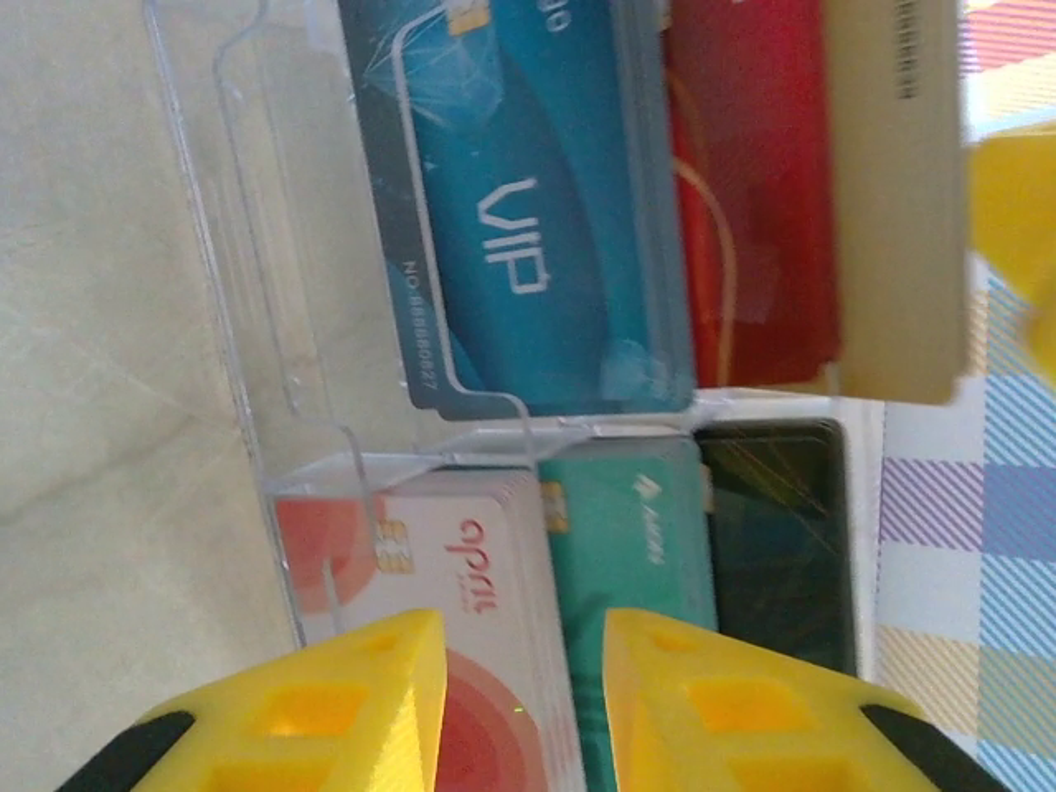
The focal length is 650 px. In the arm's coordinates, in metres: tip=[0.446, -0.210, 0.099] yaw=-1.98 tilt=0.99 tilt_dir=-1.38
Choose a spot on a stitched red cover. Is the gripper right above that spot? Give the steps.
Stitched red cover: at (746, 61)
Spot straight below the gripper: (251, 571)
Error right in the picture ≈ 0.041 m
Error up in the picture ≈ 0.097 m
Picture right, in the arm's axes = (cos(yaw), sin(yaw)) = (cos(-1.98), sin(-1.98)) = (-0.398, -0.917)
Picture up, in the arm's axes = (-sin(yaw), cos(yaw)) = (0.917, -0.398)
Move = error right × picture right + error up × picture up = 0.041 × (-0.398, -0.917) + 0.097 × (0.917, -0.398) = (0.073, -0.076) m
Goal = tip + move = (0.446, -0.210) + (0.073, -0.076) = (0.519, -0.286) m
Distance to move = √(0.073² + (-0.076)²) = 0.105 m
Lined up (within 0.02 m)? 0.105 ≥ 0.02, so no
